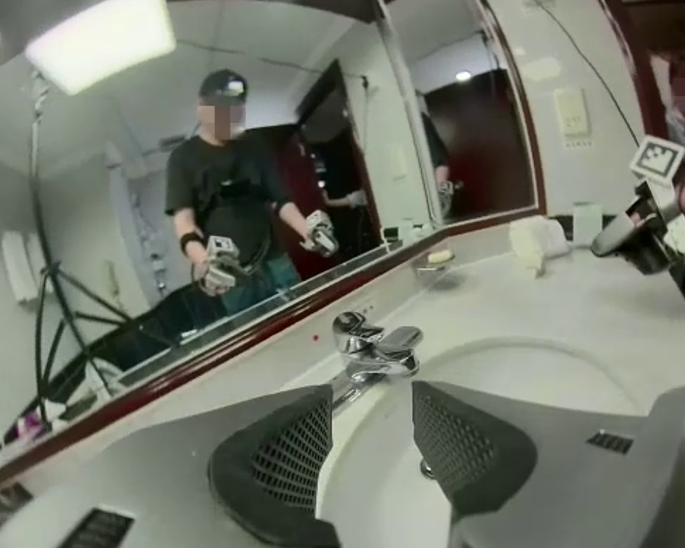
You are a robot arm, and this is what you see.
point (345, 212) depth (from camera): 191.2 cm
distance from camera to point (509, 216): 53.3 cm
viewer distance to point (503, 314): 33.6 cm
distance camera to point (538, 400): 23.4 cm
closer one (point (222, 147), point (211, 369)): point (211, 369)
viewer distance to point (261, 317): 33.9 cm
